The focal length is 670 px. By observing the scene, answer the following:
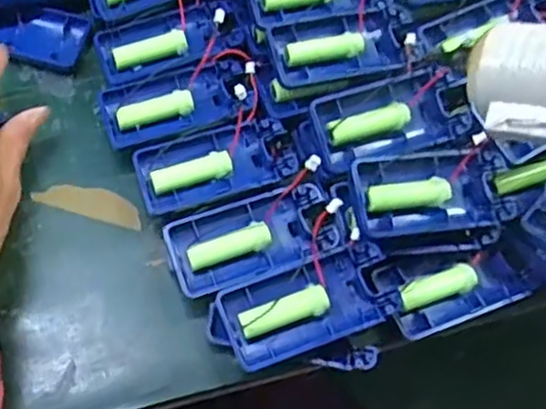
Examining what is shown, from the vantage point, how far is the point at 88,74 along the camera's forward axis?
0.431 meters

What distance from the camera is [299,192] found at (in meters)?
0.394

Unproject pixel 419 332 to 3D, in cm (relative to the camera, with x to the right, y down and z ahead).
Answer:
(7.9, 7.1, 39.4)

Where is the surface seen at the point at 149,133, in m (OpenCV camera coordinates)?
(-0.076, -0.044, 0.401)

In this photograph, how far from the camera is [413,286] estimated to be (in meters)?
0.401

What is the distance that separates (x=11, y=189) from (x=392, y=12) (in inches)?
10.28

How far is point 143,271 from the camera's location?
1.282ft

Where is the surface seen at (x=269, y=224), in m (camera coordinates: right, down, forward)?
(-0.003, 0.012, 0.394)

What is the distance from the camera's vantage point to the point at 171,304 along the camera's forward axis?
0.386 metres

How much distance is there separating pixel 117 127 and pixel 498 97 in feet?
0.706

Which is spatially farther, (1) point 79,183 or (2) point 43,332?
(1) point 79,183

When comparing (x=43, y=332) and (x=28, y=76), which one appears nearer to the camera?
(x=43, y=332)

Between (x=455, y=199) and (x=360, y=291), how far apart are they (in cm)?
8.2

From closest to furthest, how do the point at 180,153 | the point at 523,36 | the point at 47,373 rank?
1. the point at 523,36
2. the point at 47,373
3. the point at 180,153

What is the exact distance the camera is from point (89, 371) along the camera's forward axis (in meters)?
0.364

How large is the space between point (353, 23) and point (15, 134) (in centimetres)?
21.9

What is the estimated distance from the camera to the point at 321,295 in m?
0.368

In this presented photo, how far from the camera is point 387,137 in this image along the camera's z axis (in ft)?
1.336

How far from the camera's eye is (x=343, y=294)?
15.08 inches

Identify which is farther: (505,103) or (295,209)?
(295,209)

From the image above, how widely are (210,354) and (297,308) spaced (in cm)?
5.7

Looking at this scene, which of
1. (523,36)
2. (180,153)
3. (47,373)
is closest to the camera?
(523,36)

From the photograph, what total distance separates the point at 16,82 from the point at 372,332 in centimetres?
27.2
